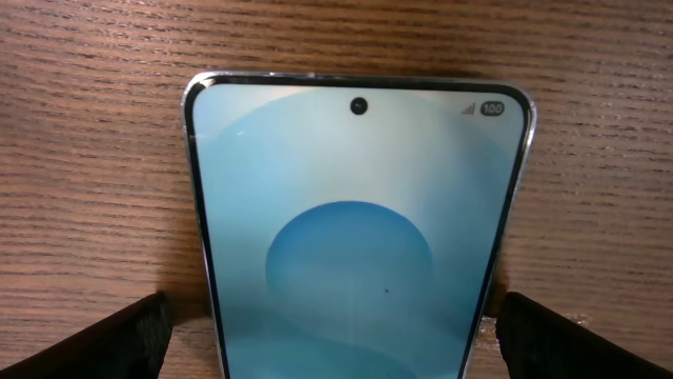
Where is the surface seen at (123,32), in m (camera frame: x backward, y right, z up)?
(-0.070, -0.044, 0.033)

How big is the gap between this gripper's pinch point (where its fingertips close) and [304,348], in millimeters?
13

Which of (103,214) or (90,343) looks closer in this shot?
(90,343)

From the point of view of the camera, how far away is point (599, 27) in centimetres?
7.1

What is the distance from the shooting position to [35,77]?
0.07 meters

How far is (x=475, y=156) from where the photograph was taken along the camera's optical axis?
7.4 centimetres

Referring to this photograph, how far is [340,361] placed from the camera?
97 millimetres

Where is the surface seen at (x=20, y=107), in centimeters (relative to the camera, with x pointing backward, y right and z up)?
(-7.5, -7.1, 1.8)

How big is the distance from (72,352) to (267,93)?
0.199ft

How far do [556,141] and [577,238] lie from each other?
29 mm

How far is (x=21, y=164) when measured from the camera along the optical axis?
0.264 feet

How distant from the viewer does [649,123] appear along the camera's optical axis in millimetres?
79

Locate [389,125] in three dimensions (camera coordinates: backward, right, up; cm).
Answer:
(-7.1, 1.1, 1.3)

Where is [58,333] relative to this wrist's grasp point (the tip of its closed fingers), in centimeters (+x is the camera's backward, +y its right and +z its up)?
(-0.6, -8.3, -0.9)

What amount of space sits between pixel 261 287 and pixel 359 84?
0.06 meters

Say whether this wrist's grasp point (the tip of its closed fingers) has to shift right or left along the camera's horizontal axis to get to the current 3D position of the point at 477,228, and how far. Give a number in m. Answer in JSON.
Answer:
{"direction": "right", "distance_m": 0.035}

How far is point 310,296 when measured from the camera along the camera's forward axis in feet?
0.29

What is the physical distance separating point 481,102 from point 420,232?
1.24 inches

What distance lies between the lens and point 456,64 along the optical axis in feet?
0.24

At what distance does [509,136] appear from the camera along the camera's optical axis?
7.2cm

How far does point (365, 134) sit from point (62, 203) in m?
0.08
